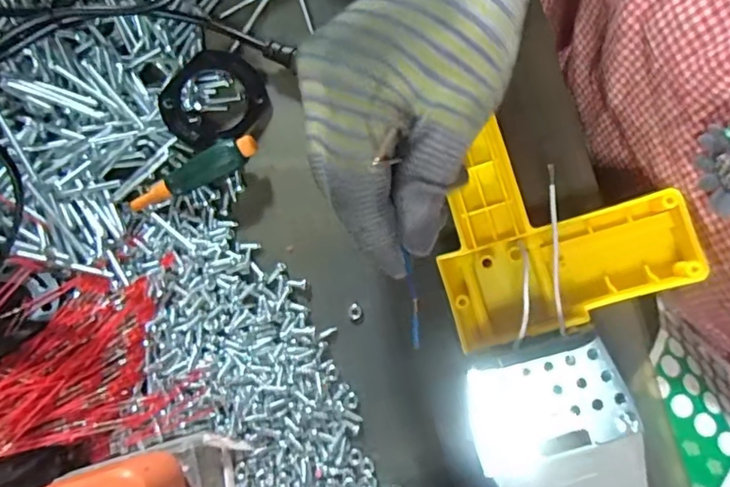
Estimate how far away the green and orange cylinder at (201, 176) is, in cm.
28.9
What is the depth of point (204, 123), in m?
0.292
